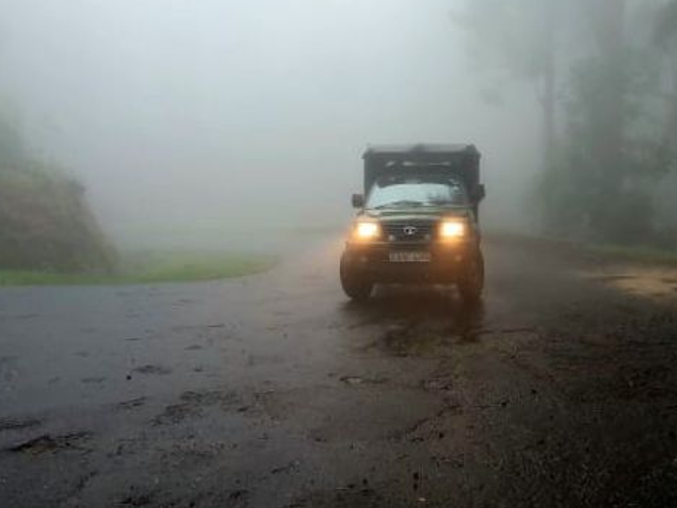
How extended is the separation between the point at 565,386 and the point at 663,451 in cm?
137

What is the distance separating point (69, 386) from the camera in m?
5.81

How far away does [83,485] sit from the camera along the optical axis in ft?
12.6

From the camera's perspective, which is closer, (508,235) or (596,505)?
(596,505)

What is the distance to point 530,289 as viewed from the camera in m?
10.2

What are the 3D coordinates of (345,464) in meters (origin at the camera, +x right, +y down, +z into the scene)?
(0.05, 1.23, 3.94)

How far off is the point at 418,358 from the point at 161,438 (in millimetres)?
2601

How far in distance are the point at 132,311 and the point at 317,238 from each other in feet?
53.3

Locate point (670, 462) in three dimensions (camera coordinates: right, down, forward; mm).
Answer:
(1934, 1209, 3709)

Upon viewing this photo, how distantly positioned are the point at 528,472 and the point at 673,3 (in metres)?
19.8

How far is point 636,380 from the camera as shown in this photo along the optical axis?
5265 millimetres

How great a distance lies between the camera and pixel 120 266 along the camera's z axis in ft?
56.1

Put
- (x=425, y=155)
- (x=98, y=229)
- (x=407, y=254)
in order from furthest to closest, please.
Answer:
(x=98, y=229) > (x=425, y=155) > (x=407, y=254)

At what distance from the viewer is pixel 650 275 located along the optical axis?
37.6ft

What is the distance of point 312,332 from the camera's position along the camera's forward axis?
7.66 meters

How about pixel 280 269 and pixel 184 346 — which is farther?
pixel 280 269

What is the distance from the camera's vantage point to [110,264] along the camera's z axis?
1640 centimetres

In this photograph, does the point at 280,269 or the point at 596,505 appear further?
the point at 280,269

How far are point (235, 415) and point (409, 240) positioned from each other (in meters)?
4.46

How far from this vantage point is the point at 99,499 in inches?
144

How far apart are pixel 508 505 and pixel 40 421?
3.37 metres

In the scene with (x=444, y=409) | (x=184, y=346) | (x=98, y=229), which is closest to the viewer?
(x=444, y=409)

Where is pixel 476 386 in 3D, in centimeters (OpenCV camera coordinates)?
(113, 107, 532)
